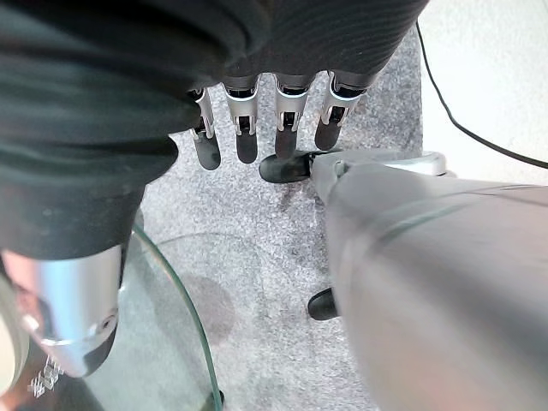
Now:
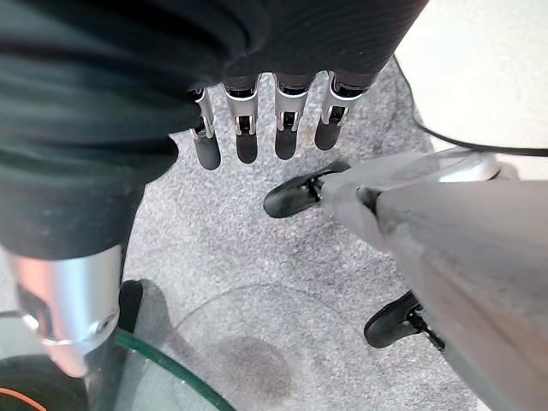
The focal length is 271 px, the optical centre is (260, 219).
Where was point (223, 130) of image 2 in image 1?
hidden
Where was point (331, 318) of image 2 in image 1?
[285, 284]
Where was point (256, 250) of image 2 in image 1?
[239, 204]
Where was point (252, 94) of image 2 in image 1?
on the gripper
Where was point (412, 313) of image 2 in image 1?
hidden
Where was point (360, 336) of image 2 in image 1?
[303, 306]
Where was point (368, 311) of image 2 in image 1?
[318, 286]
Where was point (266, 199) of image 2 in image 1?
[263, 160]
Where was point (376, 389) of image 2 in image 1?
[302, 354]
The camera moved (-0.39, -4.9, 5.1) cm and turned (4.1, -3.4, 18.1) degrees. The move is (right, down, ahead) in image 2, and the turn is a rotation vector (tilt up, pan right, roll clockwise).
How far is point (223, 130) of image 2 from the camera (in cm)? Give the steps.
Match in image 1: hidden, so can't triangulate
Depth ≈ 58.2 cm
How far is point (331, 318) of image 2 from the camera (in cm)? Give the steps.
Match in image 1: (285, 284)
Lens distortion: small
With the camera's turn undone = (285, 284) rotated by (-4.1, 3.4, -18.1) degrees = (324, 291)
Shift in y = 291 - 318 = -27 px
Pixels from centre = 291 - 219 = 72 px
Depth = (focal length × move down - pixels from centre × move ahead) / shift = (271 × (-4.9) - 72 × 5.1) / (-27) = (-1327.9 - 367.2) / (-27) = -1695.1 / (-27) = 62.8 cm
